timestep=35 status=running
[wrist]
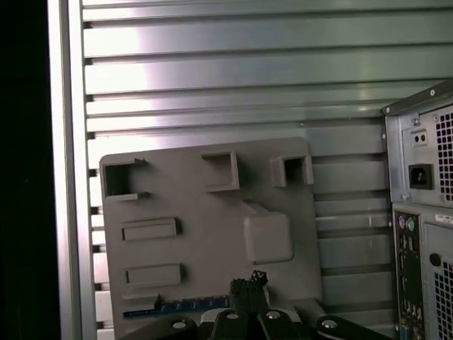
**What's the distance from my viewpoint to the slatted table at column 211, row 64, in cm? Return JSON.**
{"result_cm": 34.3}

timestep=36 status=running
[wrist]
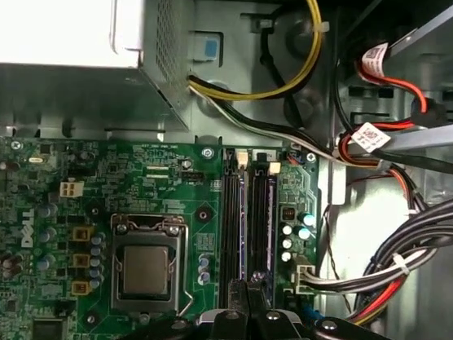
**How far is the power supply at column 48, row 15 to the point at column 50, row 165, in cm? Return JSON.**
{"result_cm": 16.3}

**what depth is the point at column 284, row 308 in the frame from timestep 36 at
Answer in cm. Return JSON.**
{"result_cm": 21.9}

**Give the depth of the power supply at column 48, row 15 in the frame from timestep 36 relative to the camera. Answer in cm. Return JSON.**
{"result_cm": 8.3}

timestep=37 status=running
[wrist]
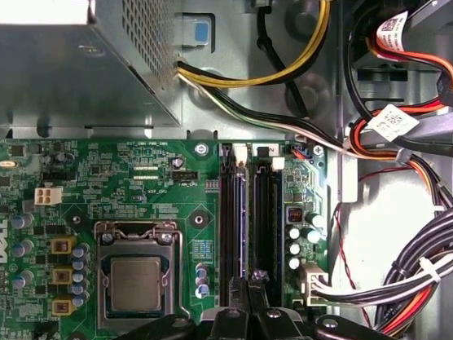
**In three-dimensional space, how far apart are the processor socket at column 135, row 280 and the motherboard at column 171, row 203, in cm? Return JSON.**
{"result_cm": 5.0}

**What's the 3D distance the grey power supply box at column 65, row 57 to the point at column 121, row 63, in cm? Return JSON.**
{"result_cm": 1.3}

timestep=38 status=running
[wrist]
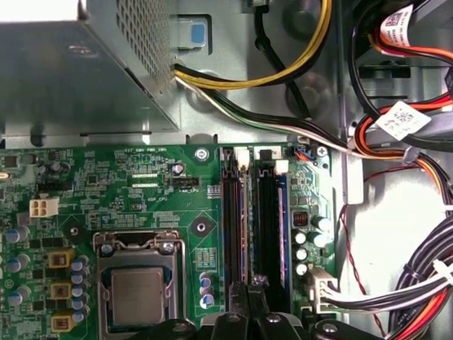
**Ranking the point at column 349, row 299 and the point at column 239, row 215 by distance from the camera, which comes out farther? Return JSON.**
{"result": "point at column 239, row 215"}

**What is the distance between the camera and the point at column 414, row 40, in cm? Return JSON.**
{"result_cm": 15.8}

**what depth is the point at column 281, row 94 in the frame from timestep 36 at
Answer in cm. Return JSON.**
{"result_cm": 19.1}

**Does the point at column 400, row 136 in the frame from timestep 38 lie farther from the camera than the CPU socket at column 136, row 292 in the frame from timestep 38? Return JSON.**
{"result": false}

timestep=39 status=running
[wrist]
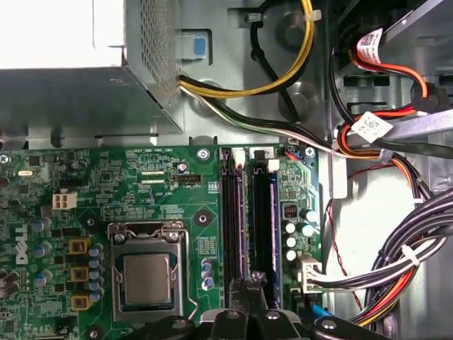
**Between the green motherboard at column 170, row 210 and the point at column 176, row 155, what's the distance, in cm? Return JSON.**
{"result_cm": 3.8}

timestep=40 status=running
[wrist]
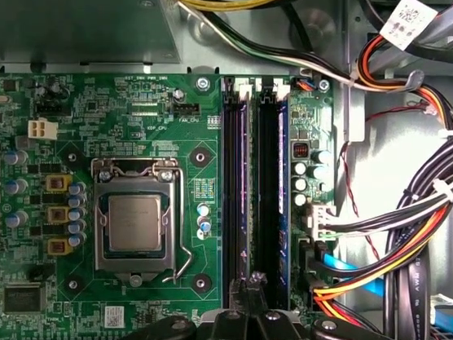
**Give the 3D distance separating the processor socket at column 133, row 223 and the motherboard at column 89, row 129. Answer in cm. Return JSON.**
{"result_cm": 6.1}

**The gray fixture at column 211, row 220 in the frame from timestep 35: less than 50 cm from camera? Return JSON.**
{"result": true}

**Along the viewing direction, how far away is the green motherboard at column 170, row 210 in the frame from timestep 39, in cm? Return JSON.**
{"result_cm": 21.8}

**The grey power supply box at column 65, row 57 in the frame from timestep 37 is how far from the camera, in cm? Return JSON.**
{"result_cm": 7.6}

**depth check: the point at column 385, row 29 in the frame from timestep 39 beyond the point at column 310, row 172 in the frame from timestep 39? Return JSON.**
{"result": false}

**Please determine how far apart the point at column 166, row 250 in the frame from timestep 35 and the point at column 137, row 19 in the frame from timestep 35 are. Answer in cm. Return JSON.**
{"result_cm": 24.5}

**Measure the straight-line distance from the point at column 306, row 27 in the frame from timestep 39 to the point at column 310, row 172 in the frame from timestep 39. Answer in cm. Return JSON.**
{"result_cm": 9.7}

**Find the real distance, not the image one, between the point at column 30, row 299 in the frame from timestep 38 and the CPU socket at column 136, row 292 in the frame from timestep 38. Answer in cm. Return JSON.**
{"result_cm": 6.4}

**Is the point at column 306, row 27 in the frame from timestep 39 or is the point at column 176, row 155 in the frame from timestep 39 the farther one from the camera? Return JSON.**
{"result": "point at column 176, row 155 in the frame from timestep 39"}

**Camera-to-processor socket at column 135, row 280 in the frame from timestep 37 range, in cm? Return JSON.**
{"result_cm": 19.4}

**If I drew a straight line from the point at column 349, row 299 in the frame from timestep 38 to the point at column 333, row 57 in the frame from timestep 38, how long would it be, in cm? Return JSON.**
{"result_cm": 14.6}

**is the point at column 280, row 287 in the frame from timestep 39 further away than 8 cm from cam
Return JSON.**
{"result": true}

